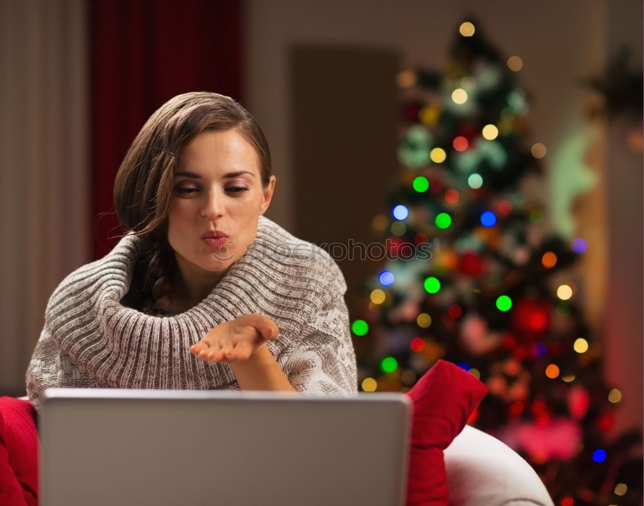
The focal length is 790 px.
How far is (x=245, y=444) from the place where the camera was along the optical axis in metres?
0.88

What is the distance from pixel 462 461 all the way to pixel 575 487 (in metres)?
1.66

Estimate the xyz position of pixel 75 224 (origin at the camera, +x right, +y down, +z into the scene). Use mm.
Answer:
(-1024, -116, 3297)

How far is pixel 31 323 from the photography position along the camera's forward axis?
10.4 ft

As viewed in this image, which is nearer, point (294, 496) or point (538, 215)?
point (294, 496)

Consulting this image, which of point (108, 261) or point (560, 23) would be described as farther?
point (560, 23)

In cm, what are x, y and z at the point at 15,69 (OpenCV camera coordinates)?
(-123, -74, 320)

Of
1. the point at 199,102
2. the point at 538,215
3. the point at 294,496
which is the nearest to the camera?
the point at 294,496

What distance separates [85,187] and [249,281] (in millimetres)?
1945

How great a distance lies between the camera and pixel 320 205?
11.5 feet

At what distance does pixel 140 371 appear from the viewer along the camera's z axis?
1519 millimetres

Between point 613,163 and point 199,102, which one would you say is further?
point 613,163

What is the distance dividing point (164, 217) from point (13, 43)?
82.9 inches

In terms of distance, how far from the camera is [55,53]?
3238mm

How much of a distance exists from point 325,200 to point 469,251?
744 millimetres

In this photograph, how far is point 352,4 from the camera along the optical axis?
362 cm

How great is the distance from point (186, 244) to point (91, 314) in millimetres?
258

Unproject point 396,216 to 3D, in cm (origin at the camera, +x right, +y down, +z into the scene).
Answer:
(29, -14, 312)

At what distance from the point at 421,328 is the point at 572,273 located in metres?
0.92

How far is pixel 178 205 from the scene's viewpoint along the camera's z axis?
1.47m

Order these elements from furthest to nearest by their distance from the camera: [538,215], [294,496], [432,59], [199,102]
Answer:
1. [432,59]
2. [538,215]
3. [199,102]
4. [294,496]

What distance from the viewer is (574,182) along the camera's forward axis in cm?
366

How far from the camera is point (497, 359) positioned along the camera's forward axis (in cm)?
310
